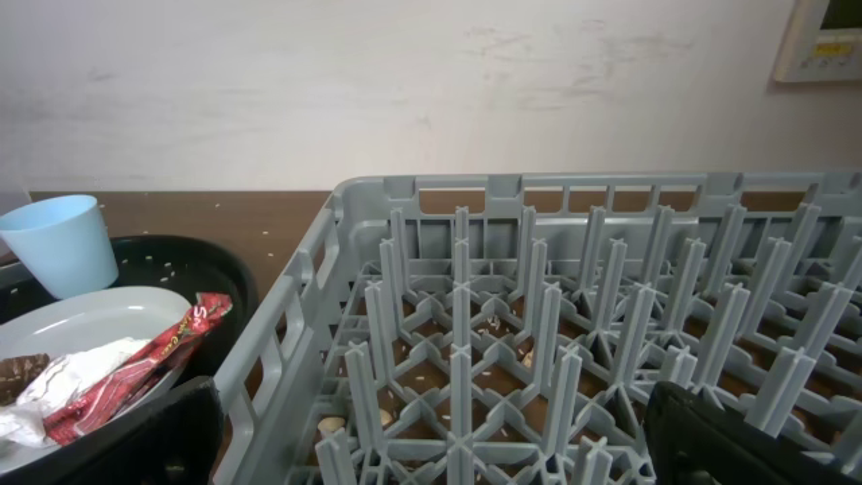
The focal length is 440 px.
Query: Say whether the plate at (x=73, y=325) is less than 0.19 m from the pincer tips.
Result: No.
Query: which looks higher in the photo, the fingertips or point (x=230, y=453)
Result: The fingertips.
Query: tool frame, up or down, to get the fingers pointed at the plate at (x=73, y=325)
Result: Down.
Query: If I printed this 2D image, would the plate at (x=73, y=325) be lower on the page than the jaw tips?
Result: No.
